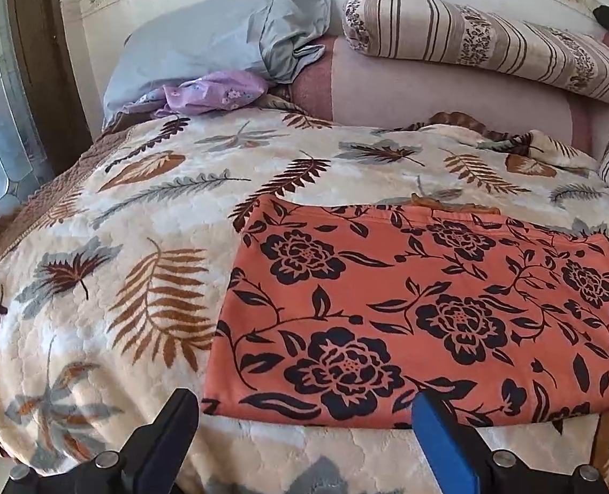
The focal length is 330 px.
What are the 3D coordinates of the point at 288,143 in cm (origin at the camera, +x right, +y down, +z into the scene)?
(-2.9, -19.5, 59.4)

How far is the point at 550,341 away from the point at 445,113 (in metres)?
0.584

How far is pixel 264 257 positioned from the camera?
0.974ft

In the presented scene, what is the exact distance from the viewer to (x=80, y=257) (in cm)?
34.4

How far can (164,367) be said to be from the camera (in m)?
0.224

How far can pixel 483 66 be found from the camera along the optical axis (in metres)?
0.573

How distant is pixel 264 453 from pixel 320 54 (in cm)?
76.6

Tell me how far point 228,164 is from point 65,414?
42.1cm

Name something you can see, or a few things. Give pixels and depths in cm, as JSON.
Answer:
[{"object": "bed", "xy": [90, 313], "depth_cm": 27.2}, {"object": "folded cloth", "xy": [438, 318], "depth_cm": 23.2}]

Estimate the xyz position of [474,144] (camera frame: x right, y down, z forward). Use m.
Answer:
(0.364, -0.238, 0.623)

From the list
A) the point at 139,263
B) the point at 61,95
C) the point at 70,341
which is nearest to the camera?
the point at 70,341

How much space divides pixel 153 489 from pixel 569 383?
272mm

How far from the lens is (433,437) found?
84 mm

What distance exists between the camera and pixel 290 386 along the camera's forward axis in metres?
0.193

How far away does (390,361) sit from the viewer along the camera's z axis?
0.673ft

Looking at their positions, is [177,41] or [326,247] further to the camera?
[177,41]

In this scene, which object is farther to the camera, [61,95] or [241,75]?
[61,95]

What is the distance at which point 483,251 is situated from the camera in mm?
311
